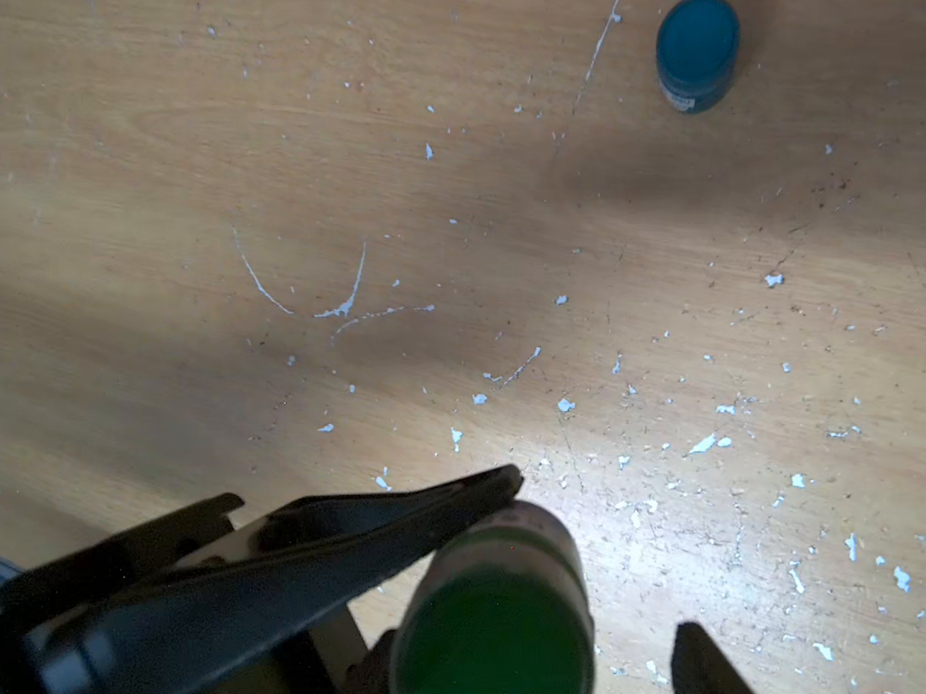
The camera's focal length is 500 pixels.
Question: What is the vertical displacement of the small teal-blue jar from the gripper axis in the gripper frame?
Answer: From the hand camera's perspective, the small teal-blue jar is offset from the gripper centerline by 10.8 centimetres up.

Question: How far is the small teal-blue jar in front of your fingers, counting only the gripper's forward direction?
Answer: The along-axis distance from the fingertips to the small teal-blue jar works out to 17.5 centimetres.

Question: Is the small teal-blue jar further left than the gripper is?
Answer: No

